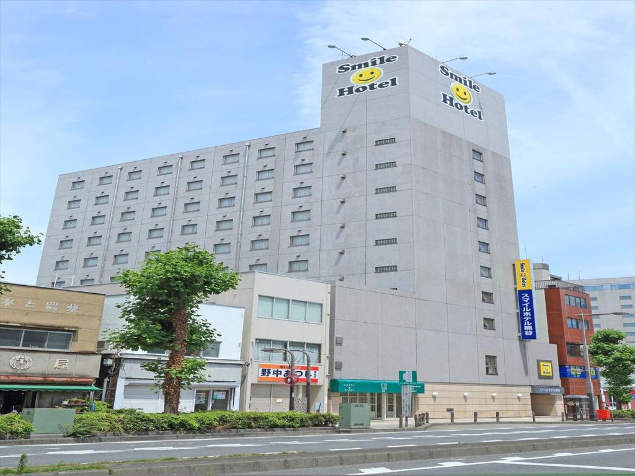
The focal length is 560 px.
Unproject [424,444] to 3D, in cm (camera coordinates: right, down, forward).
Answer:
(445, 858, 2347)

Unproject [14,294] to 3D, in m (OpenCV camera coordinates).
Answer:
(-18.45, 3.46, 34.38)

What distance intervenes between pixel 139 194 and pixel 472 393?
158 ft

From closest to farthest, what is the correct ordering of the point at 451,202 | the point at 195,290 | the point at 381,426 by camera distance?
the point at 195,290 → the point at 381,426 → the point at 451,202

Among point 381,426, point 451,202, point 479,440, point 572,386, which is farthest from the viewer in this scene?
point 572,386

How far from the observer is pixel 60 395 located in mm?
35094

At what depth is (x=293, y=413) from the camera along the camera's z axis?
1344 inches

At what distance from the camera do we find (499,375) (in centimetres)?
5956

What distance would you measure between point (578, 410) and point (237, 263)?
153 ft

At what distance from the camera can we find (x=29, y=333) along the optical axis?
34781mm

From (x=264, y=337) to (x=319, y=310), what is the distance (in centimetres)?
605

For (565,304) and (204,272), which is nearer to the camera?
(204,272)

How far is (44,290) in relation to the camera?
117ft

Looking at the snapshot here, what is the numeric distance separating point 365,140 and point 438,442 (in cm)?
4205

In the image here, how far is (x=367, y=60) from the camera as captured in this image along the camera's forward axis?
65312 millimetres

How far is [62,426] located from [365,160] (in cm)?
4279

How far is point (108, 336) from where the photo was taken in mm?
39562

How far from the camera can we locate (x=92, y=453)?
61.2ft

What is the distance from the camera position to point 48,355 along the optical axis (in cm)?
3450

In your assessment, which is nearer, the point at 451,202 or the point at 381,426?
the point at 381,426

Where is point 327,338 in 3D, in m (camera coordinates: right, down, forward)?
(0.86, 8.51, 47.66)

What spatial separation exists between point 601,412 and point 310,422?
34.1 m

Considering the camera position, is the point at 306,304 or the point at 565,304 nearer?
the point at 306,304
